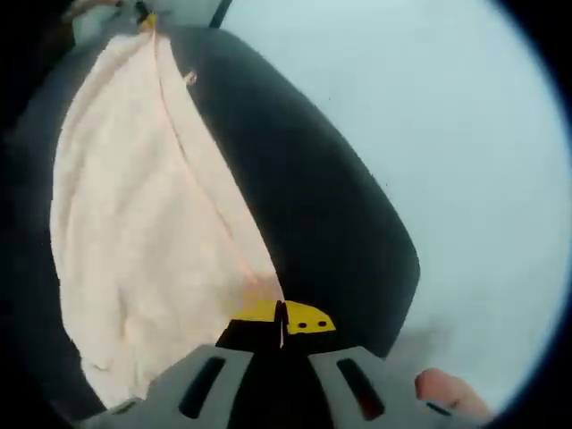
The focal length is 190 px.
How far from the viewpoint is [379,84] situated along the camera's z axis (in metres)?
0.293

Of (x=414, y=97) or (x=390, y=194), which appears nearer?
(x=414, y=97)

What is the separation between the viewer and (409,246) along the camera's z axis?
1.047 feet

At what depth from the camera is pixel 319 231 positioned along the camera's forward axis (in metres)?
0.205

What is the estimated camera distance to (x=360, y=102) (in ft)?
1.123

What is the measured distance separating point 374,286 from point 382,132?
30.1cm

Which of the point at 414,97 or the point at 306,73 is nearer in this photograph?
the point at 414,97

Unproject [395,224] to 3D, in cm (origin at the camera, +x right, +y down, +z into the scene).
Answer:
(21.2, 2.1, 32.2)

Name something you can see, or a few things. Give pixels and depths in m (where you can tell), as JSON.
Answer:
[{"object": "small tag", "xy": [189, 79]}, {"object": "black table", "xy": [331, 232], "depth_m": 0.214}]

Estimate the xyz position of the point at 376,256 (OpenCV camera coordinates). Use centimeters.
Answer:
(12.9, 5.9, 24.1)

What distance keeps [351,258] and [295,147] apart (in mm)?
174

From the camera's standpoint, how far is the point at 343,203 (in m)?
0.257

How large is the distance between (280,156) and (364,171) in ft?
0.682

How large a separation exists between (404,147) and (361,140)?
0.331ft

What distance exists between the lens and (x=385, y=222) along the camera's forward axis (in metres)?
0.302

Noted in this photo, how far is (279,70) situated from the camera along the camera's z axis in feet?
1.557

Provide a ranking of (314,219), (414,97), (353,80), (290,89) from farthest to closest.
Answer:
(290,89) → (353,80) → (414,97) → (314,219)

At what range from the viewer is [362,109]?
1.135 feet
